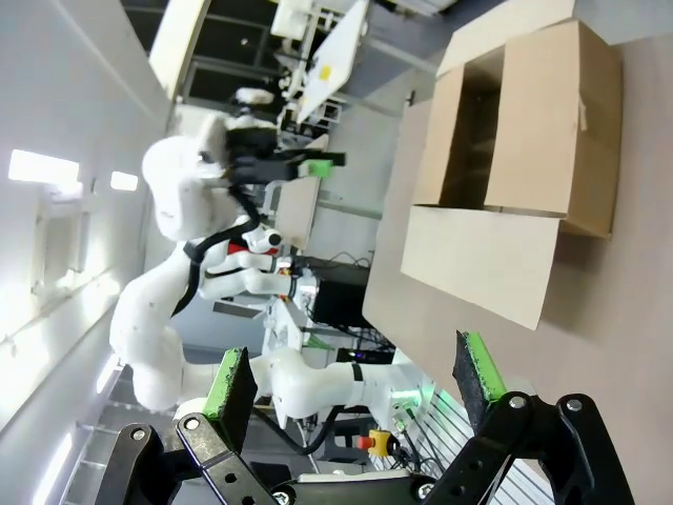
Input: From the camera, how far is the spot at (66, 349)?
Output: 280 cm
Input: From the camera, how far is the spot at (70, 289)?
Output: 285 cm
Input: From the camera, how far is the spot at (529, 340)?
Output: 49 cm
Input: From the camera, how far is the spot at (371, 112)?
Output: 372 cm
Input: From the camera, how far is the spot at (32, 241)?
Output: 203 cm
Input: From the camera, how far is the spot at (358, 179)?
Output: 379 cm
Input: how far away is the spot at (396, 411) from the camera in this shot
Output: 92 cm
